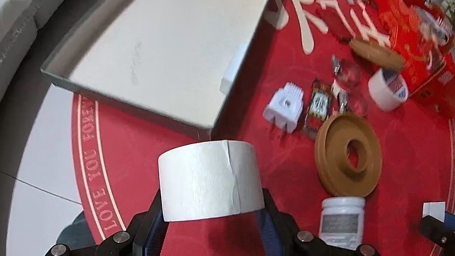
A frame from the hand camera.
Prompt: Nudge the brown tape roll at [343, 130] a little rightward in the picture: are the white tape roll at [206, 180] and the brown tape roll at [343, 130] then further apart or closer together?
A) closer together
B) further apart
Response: B) further apart

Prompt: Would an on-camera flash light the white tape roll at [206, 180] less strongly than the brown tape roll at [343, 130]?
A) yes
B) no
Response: B) no

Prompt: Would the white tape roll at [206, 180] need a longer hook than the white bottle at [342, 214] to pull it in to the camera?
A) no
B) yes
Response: A) no

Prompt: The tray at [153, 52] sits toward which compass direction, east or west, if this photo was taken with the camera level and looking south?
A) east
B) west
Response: A) east

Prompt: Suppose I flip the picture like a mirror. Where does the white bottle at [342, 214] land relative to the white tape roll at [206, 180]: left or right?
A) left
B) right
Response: A) left

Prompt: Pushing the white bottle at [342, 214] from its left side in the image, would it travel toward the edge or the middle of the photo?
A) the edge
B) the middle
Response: A) the edge

